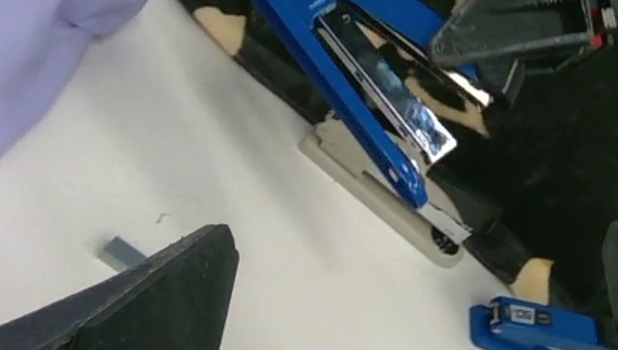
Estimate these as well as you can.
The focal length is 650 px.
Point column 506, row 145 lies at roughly 466 millimeters from the camera.
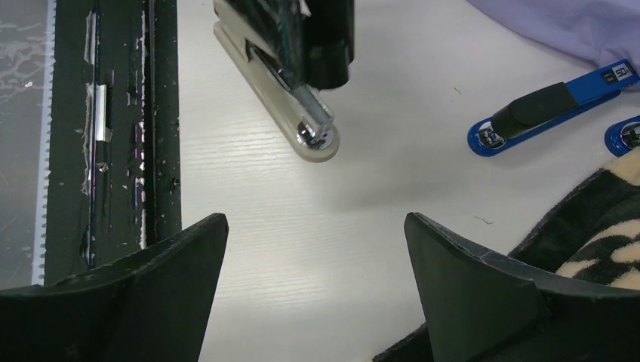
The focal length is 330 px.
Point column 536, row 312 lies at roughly 60 millimeters from the camera.
